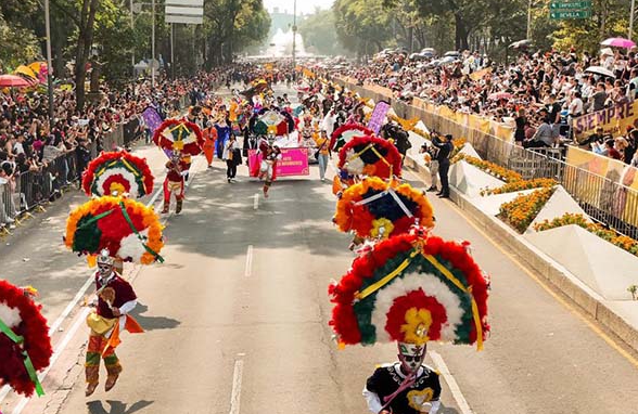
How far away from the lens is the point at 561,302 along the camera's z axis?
53.6ft

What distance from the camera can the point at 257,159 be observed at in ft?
106

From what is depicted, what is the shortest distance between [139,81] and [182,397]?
59.9 metres

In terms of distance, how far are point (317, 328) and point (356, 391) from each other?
294 cm

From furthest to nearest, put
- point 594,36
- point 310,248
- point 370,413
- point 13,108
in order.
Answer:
point 594,36 → point 13,108 → point 310,248 → point 370,413

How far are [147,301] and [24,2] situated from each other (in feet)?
57.3

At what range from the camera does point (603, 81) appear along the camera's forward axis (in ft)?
114

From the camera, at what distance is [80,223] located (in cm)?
1241

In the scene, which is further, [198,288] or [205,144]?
[205,144]

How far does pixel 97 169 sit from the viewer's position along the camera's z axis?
16923mm

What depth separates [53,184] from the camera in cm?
2822

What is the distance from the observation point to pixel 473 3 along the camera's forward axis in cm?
7263

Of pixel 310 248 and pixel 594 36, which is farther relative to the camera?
pixel 594 36

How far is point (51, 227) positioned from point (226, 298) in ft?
27.9

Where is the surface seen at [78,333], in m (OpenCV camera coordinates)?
(-3.66, 1.92, 14.57)

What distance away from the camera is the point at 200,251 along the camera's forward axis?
20736mm

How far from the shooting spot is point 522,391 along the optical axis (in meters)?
12.1

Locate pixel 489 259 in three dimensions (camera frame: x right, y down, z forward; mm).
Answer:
(3432, 1070, 19929)

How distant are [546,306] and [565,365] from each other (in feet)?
10.5

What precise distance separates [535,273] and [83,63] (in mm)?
26373

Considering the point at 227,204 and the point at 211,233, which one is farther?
the point at 227,204

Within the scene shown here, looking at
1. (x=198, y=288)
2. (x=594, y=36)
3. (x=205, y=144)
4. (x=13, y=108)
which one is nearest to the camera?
(x=198, y=288)

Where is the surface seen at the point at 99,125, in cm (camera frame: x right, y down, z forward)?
(-880, -329, 3874)
